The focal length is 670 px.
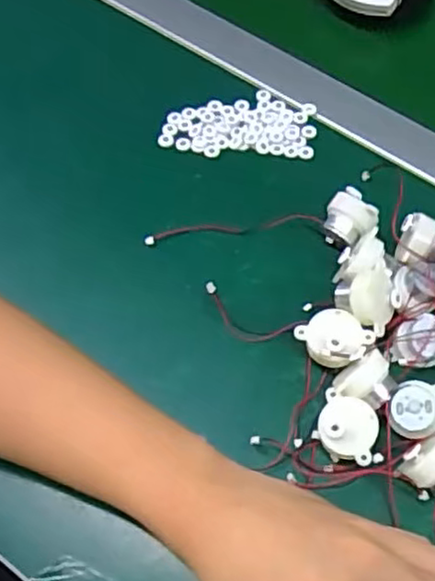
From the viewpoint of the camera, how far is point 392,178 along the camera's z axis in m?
0.458

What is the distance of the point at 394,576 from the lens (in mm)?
288

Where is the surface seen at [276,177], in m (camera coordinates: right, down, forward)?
(0.042, -0.077, 0.467)

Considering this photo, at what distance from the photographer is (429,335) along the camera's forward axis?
36.9 cm

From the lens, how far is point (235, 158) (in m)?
0.479

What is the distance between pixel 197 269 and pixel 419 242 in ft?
0.466

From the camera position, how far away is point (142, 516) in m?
0.332

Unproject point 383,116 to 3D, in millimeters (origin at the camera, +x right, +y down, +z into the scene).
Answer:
(123, -126, 490)

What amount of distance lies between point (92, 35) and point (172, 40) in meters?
0.065

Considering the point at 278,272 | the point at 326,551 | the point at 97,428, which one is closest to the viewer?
the point at 326,551

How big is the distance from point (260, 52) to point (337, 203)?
166 millimetres

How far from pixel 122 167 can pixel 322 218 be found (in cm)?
15.0

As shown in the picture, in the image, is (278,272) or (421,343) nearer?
(421,343)

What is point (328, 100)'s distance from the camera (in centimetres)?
49.8

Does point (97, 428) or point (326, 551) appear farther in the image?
point (97, 428)

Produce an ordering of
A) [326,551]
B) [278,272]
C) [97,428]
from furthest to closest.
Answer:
[278,272] → [97,428] → [326,551]

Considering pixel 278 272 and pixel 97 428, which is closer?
pixel 97 428

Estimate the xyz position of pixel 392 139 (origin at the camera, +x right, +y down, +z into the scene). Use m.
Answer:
(0.126, -0.107, 0.478)

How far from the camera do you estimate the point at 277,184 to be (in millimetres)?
461

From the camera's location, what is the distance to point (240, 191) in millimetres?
460

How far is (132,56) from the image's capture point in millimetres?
540

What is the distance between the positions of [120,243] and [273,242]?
0.100m

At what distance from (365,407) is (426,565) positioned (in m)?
0.088
